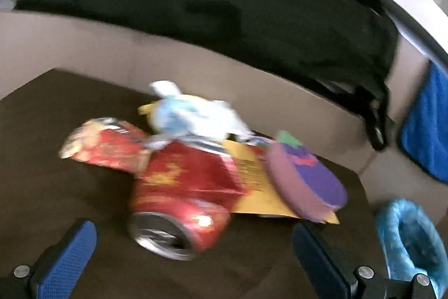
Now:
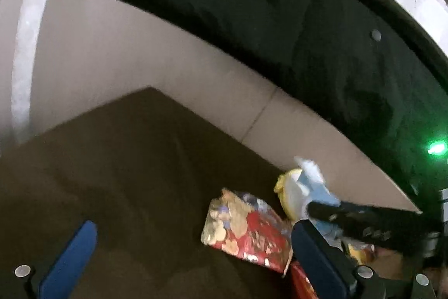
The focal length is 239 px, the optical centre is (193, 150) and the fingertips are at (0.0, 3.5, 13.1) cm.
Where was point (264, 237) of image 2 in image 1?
[115, 146]
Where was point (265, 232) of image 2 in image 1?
[116, 142]
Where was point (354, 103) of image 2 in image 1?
[196, 16]
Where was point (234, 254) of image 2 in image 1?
[85, 161]
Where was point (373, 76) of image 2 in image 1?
out of view
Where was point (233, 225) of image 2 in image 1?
[86, 141]
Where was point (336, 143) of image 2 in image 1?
[208, 59]
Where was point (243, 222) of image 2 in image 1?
[96, 137]
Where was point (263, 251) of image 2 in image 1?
[113, 156]
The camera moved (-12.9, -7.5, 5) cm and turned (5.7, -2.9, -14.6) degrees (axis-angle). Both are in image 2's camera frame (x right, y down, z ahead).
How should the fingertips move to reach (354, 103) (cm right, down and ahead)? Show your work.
Match in image 1: (196, 16)
Lens distortion: too large to triangulate
Depth ≈ 23.2 cm
Right of the camera ≈ 19.2 cm
Down from the camera ≈ -5.5 cm
From the fingertips = (right, down, depth) - fingertips = (19.2, -5.5, 23.2) - (0.0, 3.5, 13.1) = (19.2, -9.0, 10.1) cm
Between the fingers? no
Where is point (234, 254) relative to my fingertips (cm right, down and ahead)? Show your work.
Match in image 1: (85, 161)
Lens distortion: too large to triangulate
Depth ≈ 17.6 cm
Right of the camera ≈ 3.3 cm
Down from the camera ≈ 8.3 cm
From the fingertips = (right, down, depth) - fingertips = (3.3, 8.3, 17.6) - (0.0, 3.5, 13.1) = (3.3, 4.8, 4.5) cm
Between the fingers? no
